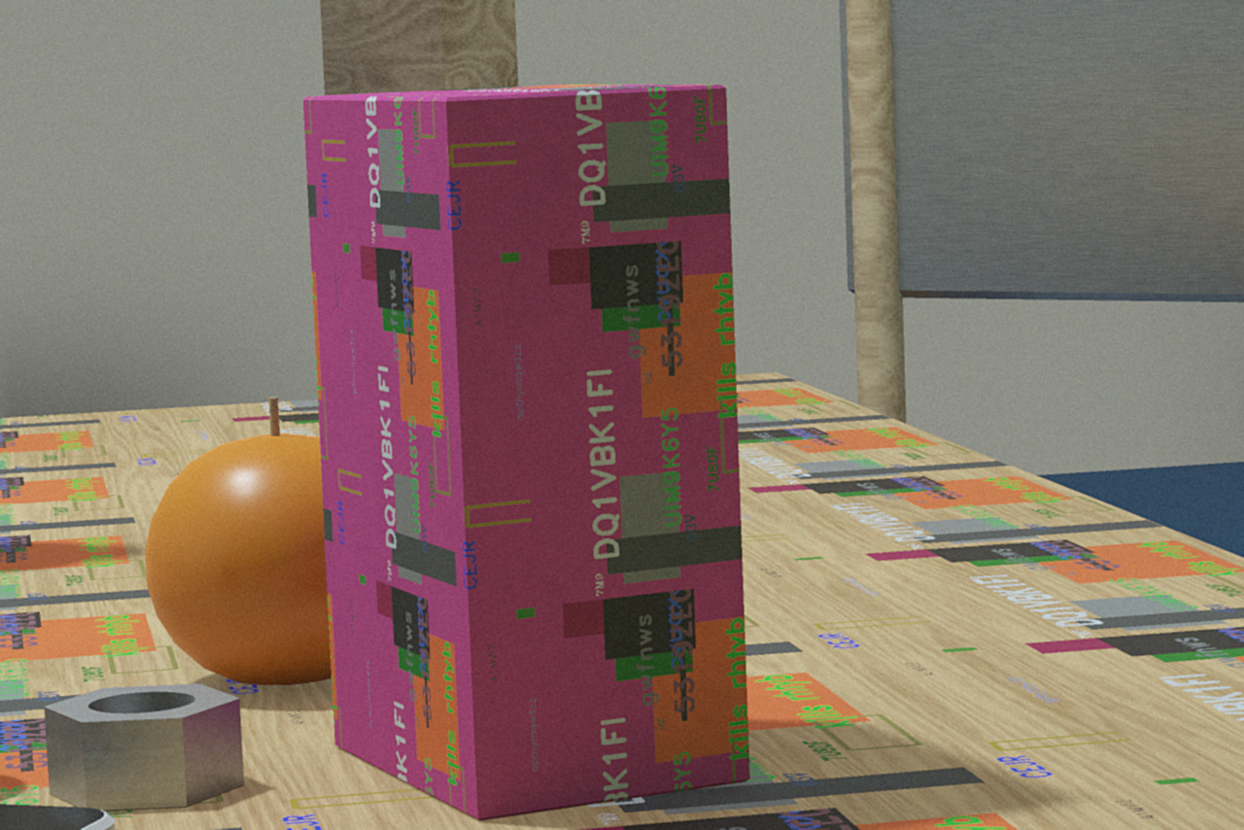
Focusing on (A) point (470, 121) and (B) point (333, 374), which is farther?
(B) point (333, 374)

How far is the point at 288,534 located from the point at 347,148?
12.8 cm

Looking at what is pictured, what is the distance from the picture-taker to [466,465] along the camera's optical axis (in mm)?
699

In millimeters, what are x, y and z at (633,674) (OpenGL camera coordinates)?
(2, -57, -720)

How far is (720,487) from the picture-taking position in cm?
72.5

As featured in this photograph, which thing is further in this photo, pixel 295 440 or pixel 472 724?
pixel 295 440

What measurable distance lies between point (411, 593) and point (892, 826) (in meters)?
0.121

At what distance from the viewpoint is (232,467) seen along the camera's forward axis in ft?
2.771

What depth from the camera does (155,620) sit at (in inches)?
38.24

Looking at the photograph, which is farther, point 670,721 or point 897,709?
point 897,709

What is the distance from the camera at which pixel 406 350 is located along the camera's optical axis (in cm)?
72.2

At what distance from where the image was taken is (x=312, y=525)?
0.835 metres

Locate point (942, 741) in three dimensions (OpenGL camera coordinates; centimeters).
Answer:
(7.5, -7.6, -76.9)

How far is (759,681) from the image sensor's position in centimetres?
84.7

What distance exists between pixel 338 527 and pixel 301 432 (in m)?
0.657

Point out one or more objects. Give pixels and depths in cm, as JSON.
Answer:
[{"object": "nut", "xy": [144, 746], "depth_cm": 72.9}]

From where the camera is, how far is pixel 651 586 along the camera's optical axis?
72.0 centimetres

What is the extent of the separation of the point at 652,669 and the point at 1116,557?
33.0 centimetres
